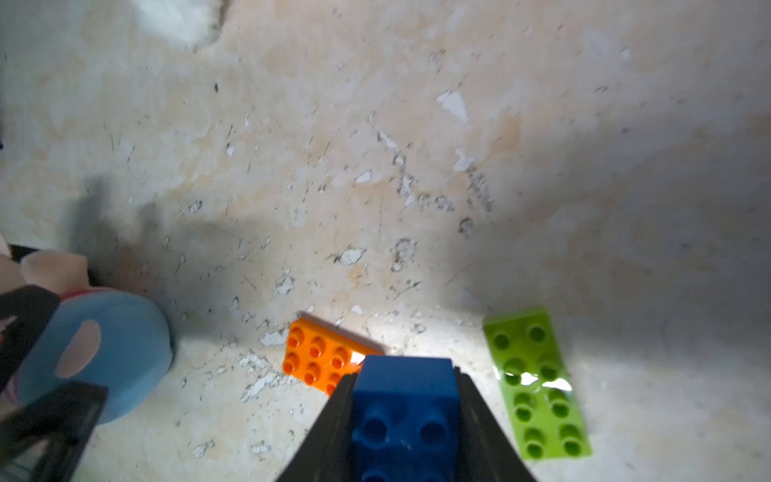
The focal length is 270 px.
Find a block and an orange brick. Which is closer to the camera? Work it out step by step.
Block: pixel (542, 405), depth ≈ 12.7 cm
Orange brick: pixel (322, 355), depth ≈ 16.6 cm
Comparison: 12.7 < 16.6
Answer: block
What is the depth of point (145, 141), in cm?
22.5
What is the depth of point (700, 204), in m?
0.115
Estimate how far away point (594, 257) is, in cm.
12.8
